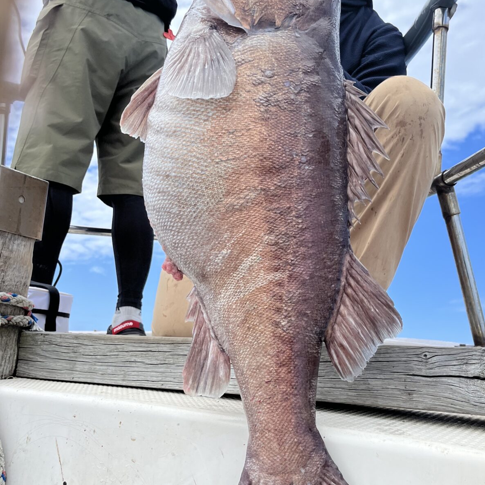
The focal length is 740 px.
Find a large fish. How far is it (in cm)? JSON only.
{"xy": [270, 230], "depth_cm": 104.3}
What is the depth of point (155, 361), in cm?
136.2
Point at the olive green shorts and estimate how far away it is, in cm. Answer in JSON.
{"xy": [86, 88], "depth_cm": 180.0}
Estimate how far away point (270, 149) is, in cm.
105.8
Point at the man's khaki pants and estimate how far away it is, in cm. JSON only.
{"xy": [385, 205], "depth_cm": 145.1}
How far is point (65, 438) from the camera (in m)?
1.207
